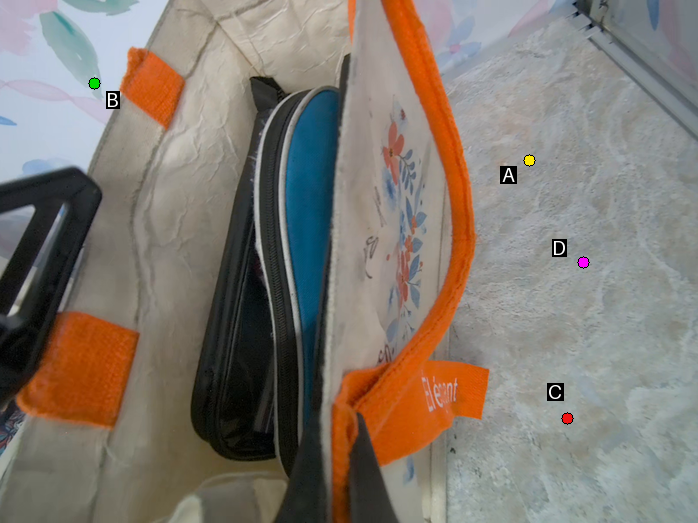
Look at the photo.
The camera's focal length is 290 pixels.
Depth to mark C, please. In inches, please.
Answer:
9.4 inches
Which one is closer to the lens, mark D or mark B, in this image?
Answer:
Mark D
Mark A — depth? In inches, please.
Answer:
13.0 inches
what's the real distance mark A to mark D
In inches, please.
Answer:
4.8 inches
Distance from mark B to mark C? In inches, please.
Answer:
22.6 inches
